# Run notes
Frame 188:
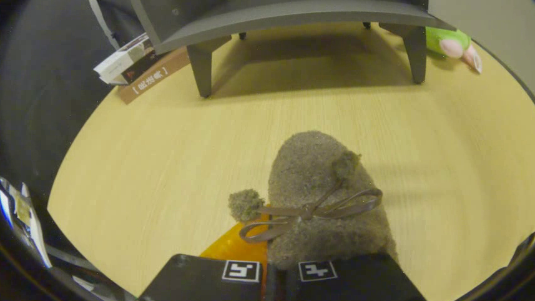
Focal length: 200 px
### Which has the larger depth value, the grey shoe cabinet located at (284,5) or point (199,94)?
point (199,94)

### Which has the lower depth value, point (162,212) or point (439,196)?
point (439,196)

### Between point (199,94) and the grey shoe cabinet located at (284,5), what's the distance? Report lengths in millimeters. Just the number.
213

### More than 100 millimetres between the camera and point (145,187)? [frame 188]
Yep

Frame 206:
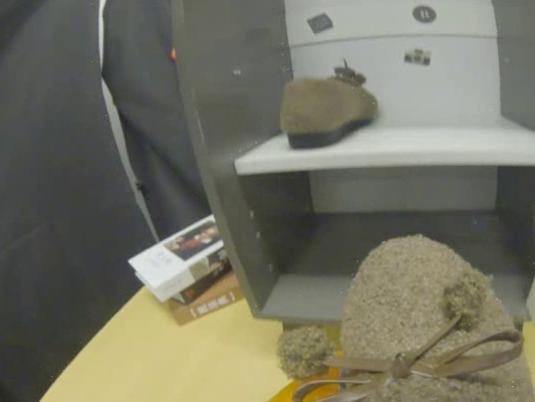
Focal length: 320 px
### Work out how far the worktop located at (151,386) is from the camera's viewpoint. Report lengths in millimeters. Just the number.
425

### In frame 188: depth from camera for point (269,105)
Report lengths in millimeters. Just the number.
261

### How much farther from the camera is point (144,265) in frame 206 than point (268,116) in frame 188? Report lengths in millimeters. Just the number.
356

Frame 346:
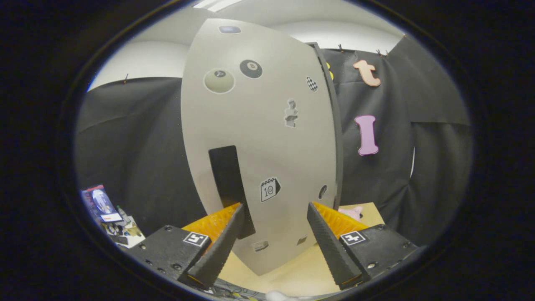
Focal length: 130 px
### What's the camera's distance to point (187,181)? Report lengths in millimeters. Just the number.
961

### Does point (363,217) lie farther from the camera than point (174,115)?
Nope

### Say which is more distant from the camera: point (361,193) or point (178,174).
point (178,174)

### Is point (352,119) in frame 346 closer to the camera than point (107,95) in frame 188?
Nope

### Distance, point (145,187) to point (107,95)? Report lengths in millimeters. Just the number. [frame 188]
487

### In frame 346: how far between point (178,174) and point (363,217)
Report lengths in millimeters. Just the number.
1387

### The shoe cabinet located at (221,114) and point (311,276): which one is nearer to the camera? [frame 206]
shoe cabinet located at (221,114)

